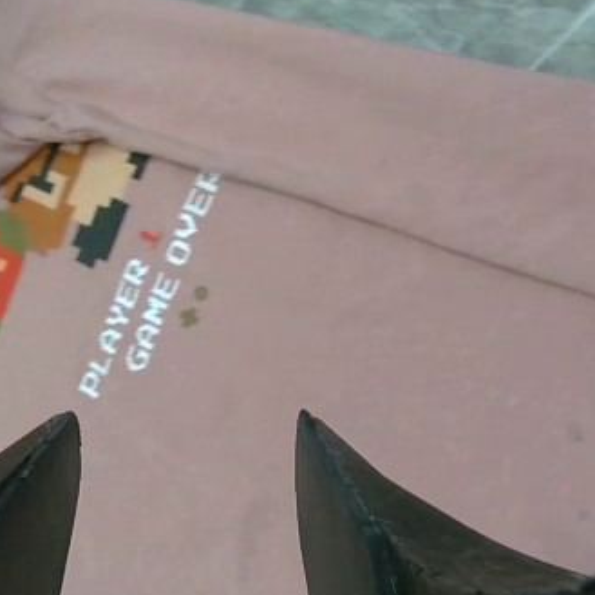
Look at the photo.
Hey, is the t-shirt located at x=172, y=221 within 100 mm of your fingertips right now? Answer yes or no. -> no
